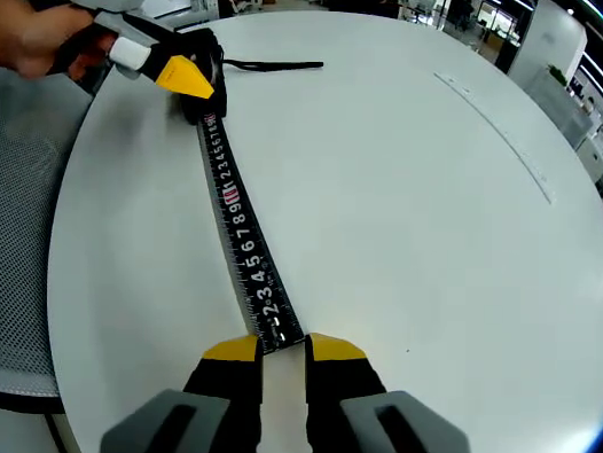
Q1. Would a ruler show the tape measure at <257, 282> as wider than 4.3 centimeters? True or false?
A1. false

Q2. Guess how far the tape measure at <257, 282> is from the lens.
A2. approximately 12.9 centimeters

